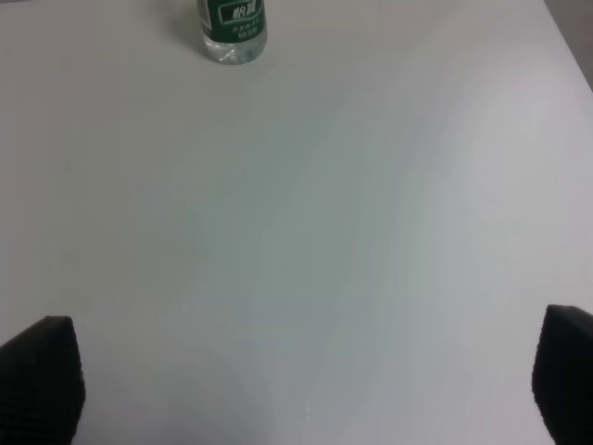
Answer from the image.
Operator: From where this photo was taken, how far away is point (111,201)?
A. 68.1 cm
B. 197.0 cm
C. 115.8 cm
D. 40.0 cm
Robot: D.
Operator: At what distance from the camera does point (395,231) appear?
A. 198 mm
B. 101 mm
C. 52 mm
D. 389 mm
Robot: D.
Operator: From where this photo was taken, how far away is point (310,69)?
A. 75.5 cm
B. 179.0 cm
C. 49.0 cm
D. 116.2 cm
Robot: C.
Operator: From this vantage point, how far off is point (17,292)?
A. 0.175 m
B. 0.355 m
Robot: B.
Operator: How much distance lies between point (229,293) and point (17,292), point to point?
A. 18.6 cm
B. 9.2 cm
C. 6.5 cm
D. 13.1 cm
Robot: D.
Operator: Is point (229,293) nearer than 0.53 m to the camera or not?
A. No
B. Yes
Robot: B.
